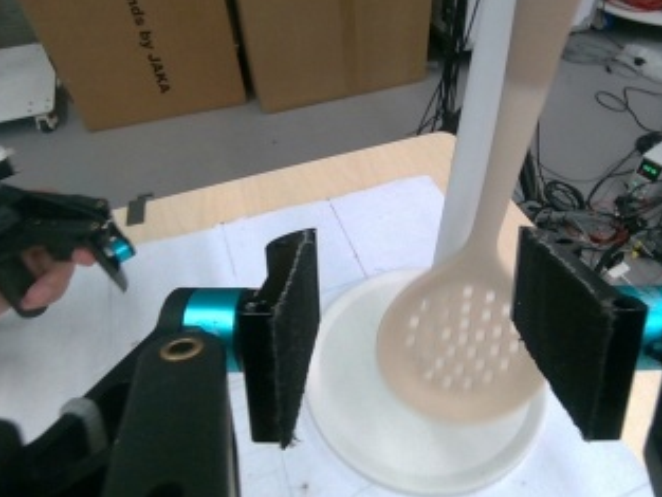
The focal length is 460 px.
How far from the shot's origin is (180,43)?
1.72 m

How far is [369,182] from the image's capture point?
1.953 ft

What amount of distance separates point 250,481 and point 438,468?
0.464ft

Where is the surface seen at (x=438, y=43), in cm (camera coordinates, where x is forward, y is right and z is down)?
(210.4, 50.7, -96.0)

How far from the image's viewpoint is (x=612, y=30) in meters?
2.26

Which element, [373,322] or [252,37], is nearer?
[373,322]

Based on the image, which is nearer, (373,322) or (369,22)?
(373,322)

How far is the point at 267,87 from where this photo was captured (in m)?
1.85

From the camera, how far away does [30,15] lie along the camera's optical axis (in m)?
1.54

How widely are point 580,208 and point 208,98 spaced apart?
4.788 ft

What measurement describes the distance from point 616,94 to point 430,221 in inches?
72.97

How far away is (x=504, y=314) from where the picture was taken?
25.3 cm

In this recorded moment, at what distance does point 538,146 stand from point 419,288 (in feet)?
5.41

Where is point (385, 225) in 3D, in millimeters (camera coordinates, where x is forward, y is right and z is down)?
(522, 64, -27)

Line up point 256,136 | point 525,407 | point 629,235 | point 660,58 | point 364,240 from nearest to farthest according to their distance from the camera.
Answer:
point 525,407 < point 364,240 < point 629,235 < point 256,136 < point 660,58

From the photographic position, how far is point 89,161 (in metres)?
1.78

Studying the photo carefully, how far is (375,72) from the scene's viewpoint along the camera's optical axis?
196.9 cm

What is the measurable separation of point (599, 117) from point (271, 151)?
131.3 centimetres

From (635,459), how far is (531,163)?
114.9 centimetres

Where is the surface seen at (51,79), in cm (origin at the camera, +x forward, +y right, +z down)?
(202.6, -116.8, -71.4)

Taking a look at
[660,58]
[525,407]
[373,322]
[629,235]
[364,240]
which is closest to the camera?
[525,407]

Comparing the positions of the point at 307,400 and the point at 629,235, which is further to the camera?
the point at 629,235

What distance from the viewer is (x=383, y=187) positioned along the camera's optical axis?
1.856 feet
